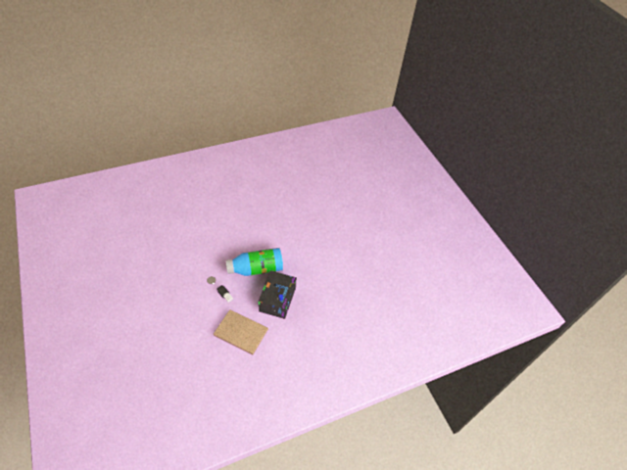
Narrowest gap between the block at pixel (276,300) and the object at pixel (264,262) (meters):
0.011
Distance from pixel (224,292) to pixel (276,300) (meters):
0.116
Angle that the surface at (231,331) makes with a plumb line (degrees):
90
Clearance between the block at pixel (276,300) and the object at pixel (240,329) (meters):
0.026
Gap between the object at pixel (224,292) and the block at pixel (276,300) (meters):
0.059
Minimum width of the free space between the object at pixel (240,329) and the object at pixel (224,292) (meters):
0.020
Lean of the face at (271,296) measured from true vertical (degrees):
90
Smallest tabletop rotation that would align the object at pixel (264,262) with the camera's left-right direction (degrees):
13
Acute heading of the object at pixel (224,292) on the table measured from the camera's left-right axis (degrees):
49
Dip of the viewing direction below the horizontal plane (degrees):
52
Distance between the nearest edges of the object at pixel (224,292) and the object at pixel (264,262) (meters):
0.024
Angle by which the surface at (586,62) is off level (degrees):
90
